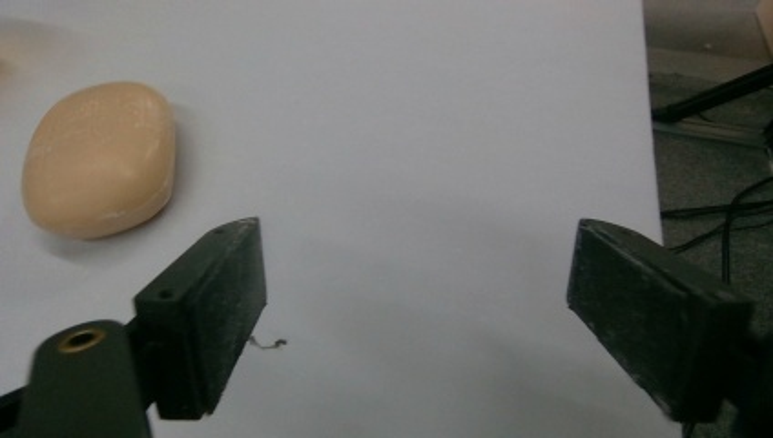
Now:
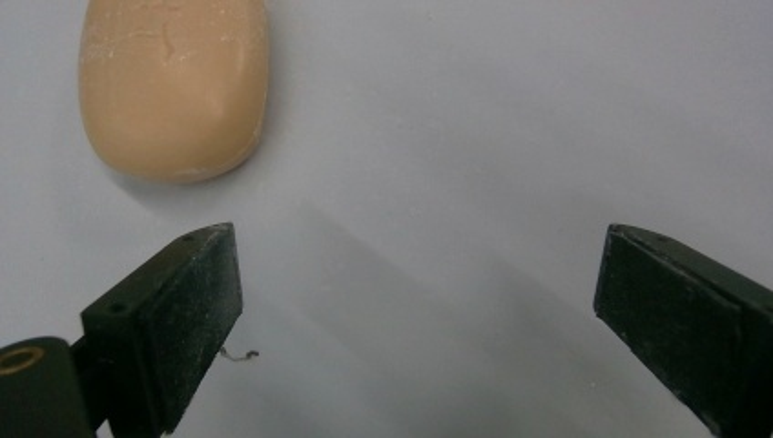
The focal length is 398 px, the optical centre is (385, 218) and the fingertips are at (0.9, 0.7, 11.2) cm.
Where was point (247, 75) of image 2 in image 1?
[155, 146]
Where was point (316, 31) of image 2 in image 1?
[215, 127]
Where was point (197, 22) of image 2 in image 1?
[117, 120]
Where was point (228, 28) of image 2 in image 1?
[140, 119]
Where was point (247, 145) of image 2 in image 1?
[158, 191]
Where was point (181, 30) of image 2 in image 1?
[104, 126]
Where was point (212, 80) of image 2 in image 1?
[127, 150]
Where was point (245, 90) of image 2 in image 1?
[154, 154]
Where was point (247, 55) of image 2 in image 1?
[155, 134]
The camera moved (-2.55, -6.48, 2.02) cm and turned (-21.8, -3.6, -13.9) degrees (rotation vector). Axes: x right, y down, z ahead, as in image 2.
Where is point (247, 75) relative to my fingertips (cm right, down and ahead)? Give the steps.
In image 1: (155, 146)
Lens distortion: small
With the camera's turn undone = (155, 146) rotated by (21.8, 3.6, 13.9) degrees = (195, -87)
Shift in y = -87 − 75 = -162 px
Pixels from centre = -87 − 218 = -305 px
Depth = (focal length × move down − pixels from centre × move ahead) / shift = (398 × (-6.48) − (-305) × 2.02) / (-162) = (-2579.04 − (-616.1)) / (-162) = -1962.94 / (-162) = 12.1 cm
Right of the camera = (x − centre x) × depth / focal length = (247 − 385) × 12.1 / 398 = -4.2 cm
Down from the camera = (y − centre y) × depth / focal length = (75 − 218) × 12.1 / 398 = -4.3 cm
Offset = (right, down, depth) − fingertips = (-4.2, -4.3, 12.1) − (0.9, 0.7, 11.2) = (-5.1, -5.0, 0.9) cm
Would the fingertips close on that exact spot? no
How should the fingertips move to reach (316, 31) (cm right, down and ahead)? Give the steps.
In image 1: (215, 127)
Lens distortion: small
With the camera's turn undone = (215, 127) rotated by (21.8, 3.6, 13.9) degrees = (264, -97)
Shift in y = -97 − 31 = -128 px
Pixels from centre = -97 − 218 = -315 px
Depth = (focal length × move down − pixels from centre × move ahead) / shift = (398 × (-6.48) − (-315) × 2.02) / (-128) = (-2579.04 − (-636.3)) / (-128) = -1942.74 / (-128) = 15.2 cm
Right of the camera = (x − centre x) × depth / focal length = (316 − 385) × 15.2 / 398 = -2.6 cm
Down from the camera = (y − centre y) × depth / focal length = (31 − 218) × 15.2 / 398 = -7.1 cm
Offset = (right, down, depth) − fingertips = (-2.6, -7.1, 15.2) − (0.9, 0.7, 11.2) = (-3.5, -7.8, 4.0) cm
Would the fingertips close on that exact spot? no
